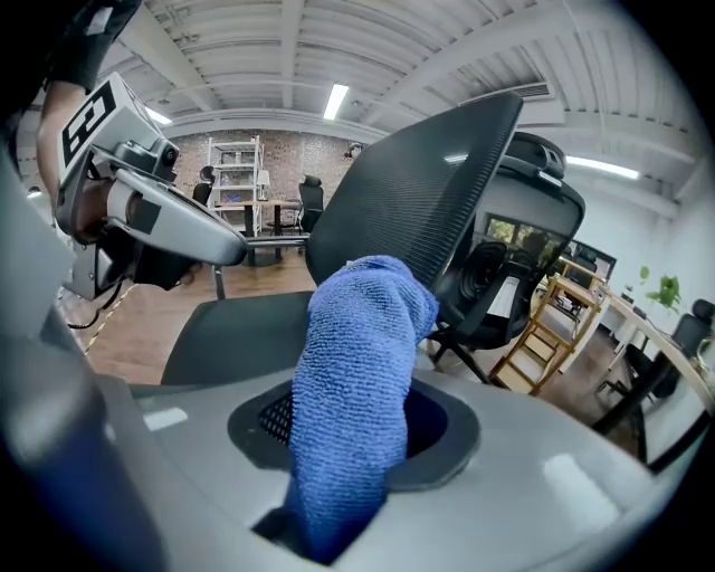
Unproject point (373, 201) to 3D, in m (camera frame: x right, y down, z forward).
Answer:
(0.037, -0.142, 0.284)

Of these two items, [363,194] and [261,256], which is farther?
[261,256]

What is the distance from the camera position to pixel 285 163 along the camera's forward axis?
317.3 centimetres

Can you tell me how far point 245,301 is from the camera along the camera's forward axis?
51.7 centimetres

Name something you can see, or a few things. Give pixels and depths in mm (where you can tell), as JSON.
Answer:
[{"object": "brick wall", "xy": [280, 152], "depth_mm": 3030}, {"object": "ribbed ceiling", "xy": [289, 46]}]

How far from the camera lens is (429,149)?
0.195 metres

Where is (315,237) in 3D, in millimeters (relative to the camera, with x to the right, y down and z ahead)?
(-111, -130, 489)

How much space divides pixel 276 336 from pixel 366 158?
0.526 m

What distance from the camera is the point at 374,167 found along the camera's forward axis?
13.01 inches

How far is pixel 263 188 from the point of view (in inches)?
72.78

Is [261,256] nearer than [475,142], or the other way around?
[475,142]

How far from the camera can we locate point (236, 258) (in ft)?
0.351

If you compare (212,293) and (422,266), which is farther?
(212,293)

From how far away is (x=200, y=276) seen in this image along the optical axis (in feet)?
5.059

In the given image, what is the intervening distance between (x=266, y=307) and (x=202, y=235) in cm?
46.9

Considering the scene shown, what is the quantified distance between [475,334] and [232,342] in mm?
809

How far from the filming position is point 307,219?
227.2 centimetres

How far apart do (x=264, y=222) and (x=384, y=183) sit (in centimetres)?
389.2
